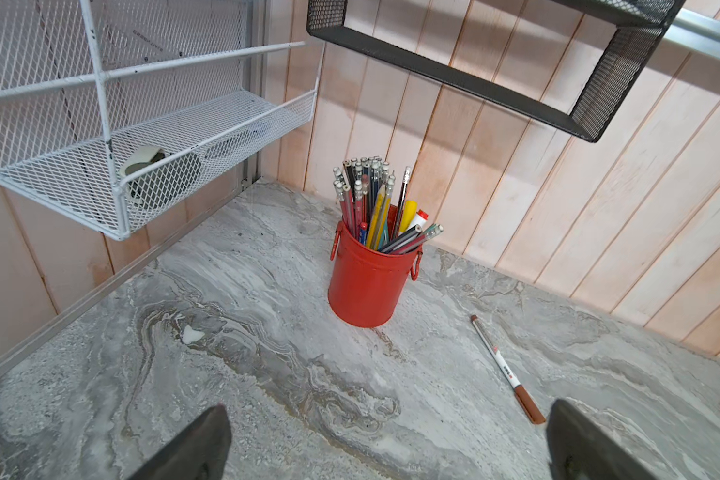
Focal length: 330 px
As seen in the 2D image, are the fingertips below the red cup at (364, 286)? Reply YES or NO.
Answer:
YES
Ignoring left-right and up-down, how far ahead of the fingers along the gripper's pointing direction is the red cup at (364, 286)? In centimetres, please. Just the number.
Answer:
23
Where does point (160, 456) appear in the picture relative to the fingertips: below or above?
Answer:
below
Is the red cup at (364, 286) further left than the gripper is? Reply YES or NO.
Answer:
YES
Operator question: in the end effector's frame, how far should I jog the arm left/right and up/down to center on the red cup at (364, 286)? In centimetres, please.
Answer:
2 left / 13 down
